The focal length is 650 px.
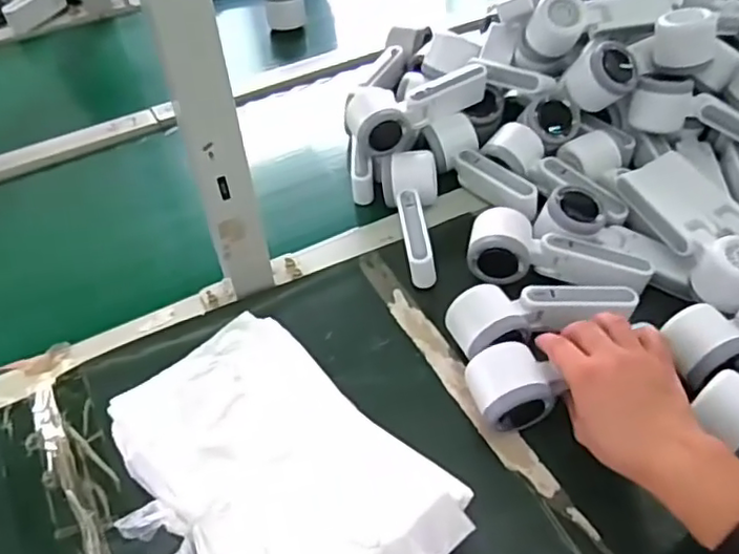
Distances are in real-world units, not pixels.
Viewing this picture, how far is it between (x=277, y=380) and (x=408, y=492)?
0.132 m

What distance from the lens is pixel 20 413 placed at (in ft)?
1.807

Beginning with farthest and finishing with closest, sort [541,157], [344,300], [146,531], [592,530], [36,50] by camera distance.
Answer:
[36,50], [541,157], [344,300], [592,530], [146,531]

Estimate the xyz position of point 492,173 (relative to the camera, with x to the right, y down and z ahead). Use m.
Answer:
(0.129, -0.108, 0.678)

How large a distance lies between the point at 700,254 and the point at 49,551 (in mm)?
589

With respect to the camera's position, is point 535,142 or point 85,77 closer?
point 535,142

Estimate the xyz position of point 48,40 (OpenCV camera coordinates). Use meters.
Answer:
(-0.514, -0.379, 1.035)

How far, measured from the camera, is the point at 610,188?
65.9 centimetres

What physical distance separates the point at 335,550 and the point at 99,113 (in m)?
0.981

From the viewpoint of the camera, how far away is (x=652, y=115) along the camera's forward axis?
0.703 m

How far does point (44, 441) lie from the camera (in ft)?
1.736

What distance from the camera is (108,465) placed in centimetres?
50.6

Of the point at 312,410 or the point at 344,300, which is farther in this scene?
the point at 344,300

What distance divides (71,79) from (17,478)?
792 millimetres

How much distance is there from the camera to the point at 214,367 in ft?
1.644

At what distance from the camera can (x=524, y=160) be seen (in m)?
0.685

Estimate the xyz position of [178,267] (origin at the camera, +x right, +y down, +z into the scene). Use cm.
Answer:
(-20.2, -1.1, 68.6)

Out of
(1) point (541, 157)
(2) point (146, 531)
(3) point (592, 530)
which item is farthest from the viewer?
(1) point (541, 157)

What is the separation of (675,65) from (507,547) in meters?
0.543

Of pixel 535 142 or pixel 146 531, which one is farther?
pixel 535 142

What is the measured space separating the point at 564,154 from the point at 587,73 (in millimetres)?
88

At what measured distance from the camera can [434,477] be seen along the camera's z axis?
46.2 cm

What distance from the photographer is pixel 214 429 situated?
0.463 metres
